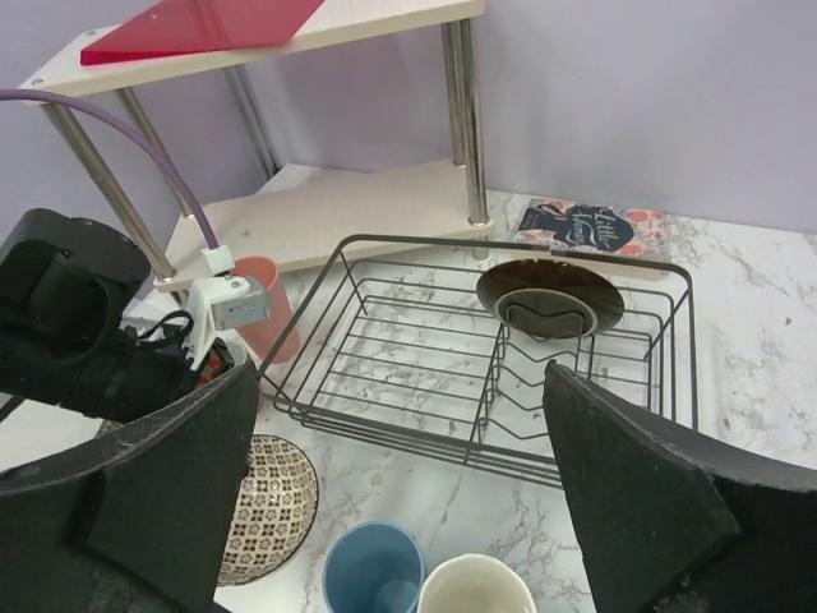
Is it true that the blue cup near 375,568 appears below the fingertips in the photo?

Yes.

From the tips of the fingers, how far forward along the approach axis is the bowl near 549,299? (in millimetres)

That'd be 260 mm.

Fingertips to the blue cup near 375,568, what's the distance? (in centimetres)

Something like 36 cm.

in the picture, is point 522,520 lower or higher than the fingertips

In the picture, point 522,520 appears lower than the fingertips.

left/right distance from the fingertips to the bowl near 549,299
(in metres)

0.15 m to the right or so.

